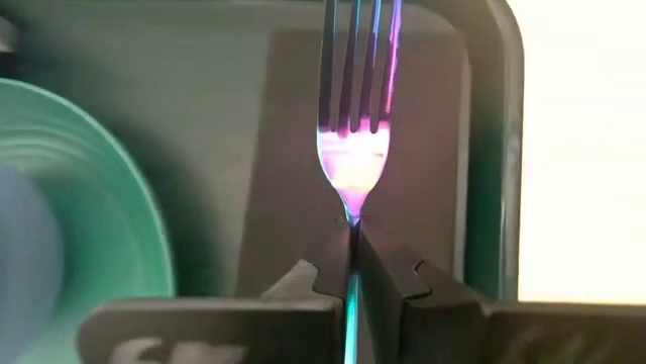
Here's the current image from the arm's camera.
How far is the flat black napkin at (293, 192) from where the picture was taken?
205 mm
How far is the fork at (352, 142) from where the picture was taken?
115 mm
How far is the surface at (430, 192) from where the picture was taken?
196 mm
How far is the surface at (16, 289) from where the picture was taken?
148 mm
